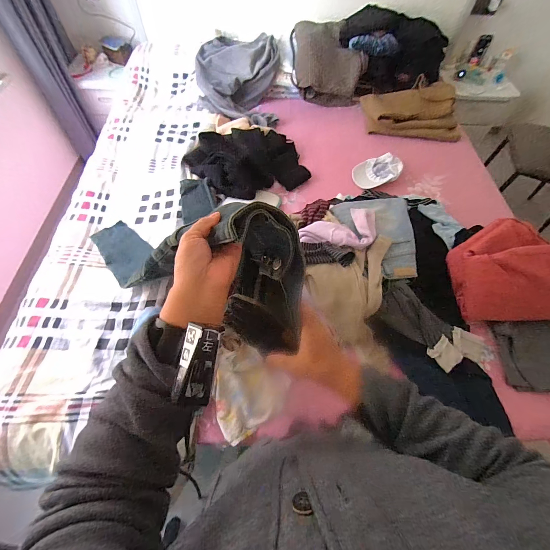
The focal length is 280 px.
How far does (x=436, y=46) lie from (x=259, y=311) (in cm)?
162.8

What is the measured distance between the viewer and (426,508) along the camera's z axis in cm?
17.1

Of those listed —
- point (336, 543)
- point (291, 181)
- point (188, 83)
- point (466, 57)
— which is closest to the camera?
point (336, 543)

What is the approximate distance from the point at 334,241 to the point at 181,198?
0.575 metres

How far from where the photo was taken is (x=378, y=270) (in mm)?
814

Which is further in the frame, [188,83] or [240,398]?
[188,83]

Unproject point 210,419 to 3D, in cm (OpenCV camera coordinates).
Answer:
(-16.5, 37.0, 70.8)

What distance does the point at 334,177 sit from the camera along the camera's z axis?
1.250 meters

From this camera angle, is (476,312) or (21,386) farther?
(476,312)

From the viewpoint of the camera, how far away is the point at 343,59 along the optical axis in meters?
1.387

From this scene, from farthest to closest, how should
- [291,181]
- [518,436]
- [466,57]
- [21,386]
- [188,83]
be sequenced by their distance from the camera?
[466,57] → [188,83] → [291,181] → [518,436] → [21,386]

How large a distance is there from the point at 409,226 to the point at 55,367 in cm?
111.9

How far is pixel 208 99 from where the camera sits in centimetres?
132.7

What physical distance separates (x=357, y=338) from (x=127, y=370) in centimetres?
64.4

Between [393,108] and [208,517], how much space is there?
1650 millimetres

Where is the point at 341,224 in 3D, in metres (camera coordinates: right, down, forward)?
(0.211, -0.162, 0.878)

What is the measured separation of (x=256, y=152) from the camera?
1.110m

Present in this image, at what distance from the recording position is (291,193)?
118.8 cm

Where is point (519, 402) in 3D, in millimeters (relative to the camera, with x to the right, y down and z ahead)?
(723, 377, 816)

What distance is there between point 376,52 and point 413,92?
0.891ft

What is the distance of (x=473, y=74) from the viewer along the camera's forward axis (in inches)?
64.20

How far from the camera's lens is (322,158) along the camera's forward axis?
131.2cm

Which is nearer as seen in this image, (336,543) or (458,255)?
(336,543)
